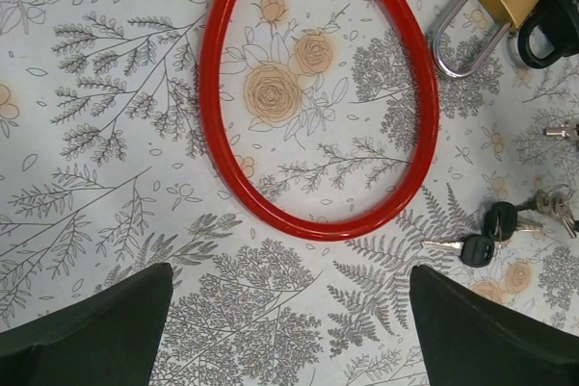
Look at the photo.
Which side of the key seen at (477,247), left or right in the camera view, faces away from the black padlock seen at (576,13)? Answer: Left
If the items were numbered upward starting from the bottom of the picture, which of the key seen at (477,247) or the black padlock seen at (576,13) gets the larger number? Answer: The black padlock
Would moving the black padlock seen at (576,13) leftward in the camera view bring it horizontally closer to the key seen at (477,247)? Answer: Yes
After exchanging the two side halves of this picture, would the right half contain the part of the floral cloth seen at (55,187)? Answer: Yes
